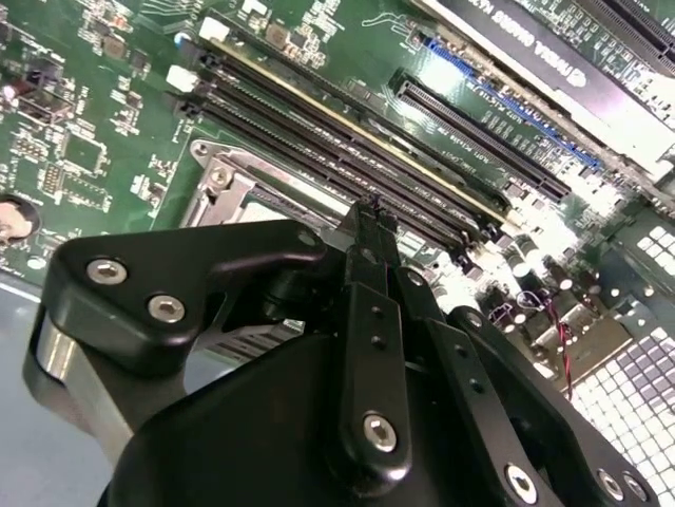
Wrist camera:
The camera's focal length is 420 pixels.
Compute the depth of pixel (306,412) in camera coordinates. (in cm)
7.0cm.
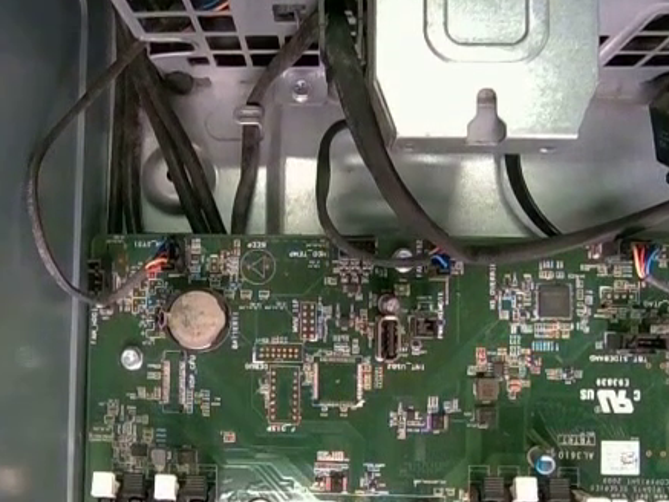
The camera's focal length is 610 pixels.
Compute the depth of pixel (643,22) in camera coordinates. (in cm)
19.5cm.
